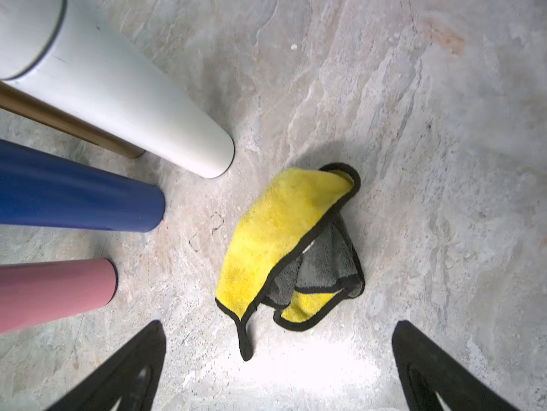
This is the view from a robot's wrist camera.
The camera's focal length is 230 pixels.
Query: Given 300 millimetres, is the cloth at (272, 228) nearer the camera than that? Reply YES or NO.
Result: YES
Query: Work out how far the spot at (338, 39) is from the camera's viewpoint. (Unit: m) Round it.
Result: 0.28 metres or so.
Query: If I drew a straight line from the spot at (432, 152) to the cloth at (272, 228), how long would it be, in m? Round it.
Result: It's about 0.18 metres.
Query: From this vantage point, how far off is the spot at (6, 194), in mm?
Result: Looks like 178 millimetres.
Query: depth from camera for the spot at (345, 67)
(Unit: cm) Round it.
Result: Roughly 28 centimetres from the viewpoint.
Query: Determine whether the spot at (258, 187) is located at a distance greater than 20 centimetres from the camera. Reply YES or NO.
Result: YES
